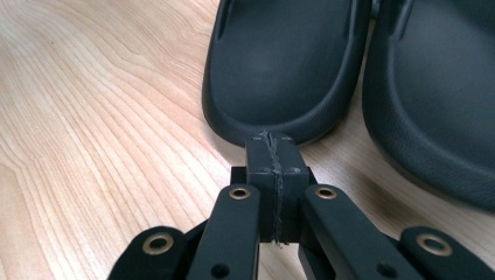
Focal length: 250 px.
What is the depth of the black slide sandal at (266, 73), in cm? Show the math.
Real span ≈ 8.5 cm
Edges: (204, 73), (357, 73)
Apparent span = 357 - 204 = 153 px
Distance from the camera = focal length * real span / apparent span = 250 * 8.5 / 153 = 13.9 cm
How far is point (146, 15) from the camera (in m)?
0.246
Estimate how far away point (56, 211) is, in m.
0.148
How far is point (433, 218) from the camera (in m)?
0.114
